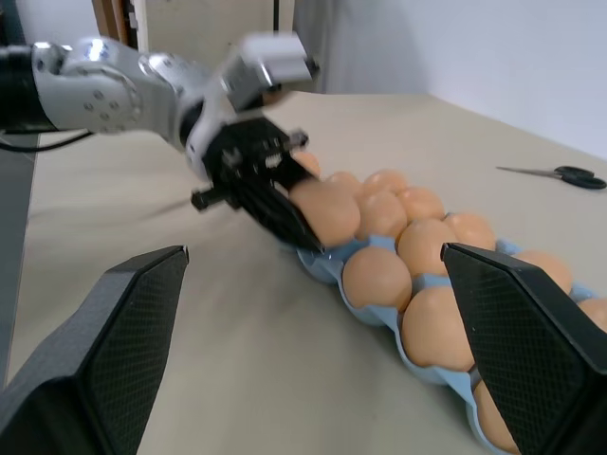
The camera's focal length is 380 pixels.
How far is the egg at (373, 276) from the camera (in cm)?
23.5
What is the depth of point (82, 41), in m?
0.272
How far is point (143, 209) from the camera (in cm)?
34.5
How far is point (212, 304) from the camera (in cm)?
24.8
